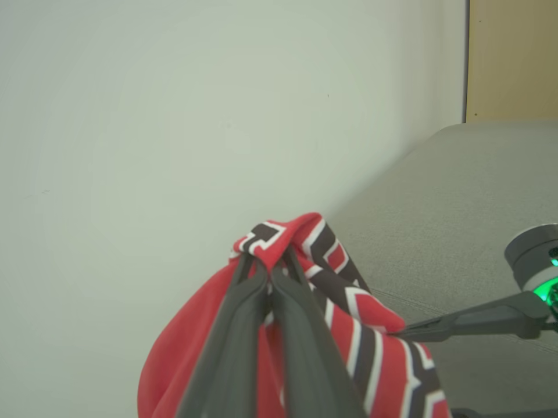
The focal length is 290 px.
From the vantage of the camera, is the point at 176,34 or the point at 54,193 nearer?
the point at 54,193

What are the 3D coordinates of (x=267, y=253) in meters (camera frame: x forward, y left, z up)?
(0.092, 0.004, -0.014)

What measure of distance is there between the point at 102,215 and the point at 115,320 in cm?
17.4

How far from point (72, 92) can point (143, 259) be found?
267mm

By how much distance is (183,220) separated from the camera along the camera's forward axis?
507mm

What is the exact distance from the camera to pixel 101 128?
0.388 metres

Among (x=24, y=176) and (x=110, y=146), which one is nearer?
(x=24, y=176)

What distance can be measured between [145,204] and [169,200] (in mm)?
40

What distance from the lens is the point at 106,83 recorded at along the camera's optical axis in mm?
378

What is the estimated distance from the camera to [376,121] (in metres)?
0.910

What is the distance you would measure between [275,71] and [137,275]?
47.1cm

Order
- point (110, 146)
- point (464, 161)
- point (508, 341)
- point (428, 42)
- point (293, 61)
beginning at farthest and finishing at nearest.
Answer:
point (428, 42), point (464, 161), point (293, 61), point (110, 146), point (508, 341)

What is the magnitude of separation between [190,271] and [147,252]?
3.80 inches

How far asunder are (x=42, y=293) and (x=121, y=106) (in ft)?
0.926

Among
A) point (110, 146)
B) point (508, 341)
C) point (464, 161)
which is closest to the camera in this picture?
point (508, 341)

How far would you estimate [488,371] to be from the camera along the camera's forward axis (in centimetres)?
34.9

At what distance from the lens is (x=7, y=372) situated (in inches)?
14.06

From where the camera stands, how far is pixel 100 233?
41.5 cm

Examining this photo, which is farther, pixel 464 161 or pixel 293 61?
pixel 464 161

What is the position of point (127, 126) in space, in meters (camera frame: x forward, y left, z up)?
(0.412, 0.224, 0.122)

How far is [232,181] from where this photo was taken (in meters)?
0.565

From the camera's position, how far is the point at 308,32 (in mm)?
625

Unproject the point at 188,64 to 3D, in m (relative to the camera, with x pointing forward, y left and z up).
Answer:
(0.454, 0.147, 0.237)
